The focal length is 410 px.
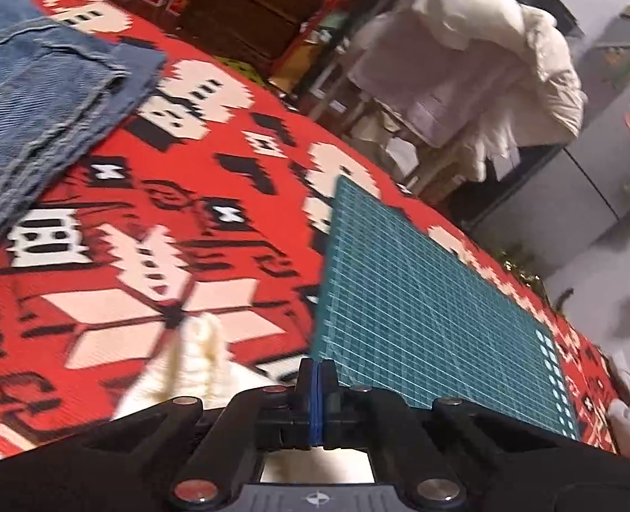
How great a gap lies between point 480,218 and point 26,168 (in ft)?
5.623

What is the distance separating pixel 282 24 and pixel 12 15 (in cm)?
150.4

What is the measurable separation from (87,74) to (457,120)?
0.870m

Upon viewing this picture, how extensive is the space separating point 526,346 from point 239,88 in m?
0.331

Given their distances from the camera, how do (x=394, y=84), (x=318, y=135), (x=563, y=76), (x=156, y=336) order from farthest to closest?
(x=394, y=84), (x=563, y=76), (x=318, y=135), (x=156, y=336)

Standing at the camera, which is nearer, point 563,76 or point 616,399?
point 616,399

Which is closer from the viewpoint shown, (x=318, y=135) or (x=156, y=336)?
(x=156, y=336)

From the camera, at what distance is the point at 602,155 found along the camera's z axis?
4.345ft

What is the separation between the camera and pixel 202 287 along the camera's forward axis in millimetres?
172

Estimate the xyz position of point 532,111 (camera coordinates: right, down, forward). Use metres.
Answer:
(0.516, -0.351, 0.839)

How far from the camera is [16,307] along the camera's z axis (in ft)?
0.376

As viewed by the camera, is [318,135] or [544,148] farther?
[544,148]

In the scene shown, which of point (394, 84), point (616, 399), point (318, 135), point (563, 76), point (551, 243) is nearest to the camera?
point (318, 135)

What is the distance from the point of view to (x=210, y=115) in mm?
259

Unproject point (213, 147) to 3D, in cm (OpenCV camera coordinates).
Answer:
(-6.1, -6.6, 23.8)

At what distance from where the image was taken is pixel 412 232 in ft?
1.059

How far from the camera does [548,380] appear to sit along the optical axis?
1.044 ft

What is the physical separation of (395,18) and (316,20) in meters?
0.680

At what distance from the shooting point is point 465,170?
0.978 m

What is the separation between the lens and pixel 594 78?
53.20 inches

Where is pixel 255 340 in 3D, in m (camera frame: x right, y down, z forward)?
(-0.025, 0.036, 0.171)

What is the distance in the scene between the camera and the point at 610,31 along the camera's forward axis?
1.360m

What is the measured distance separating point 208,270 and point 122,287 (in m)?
0.042
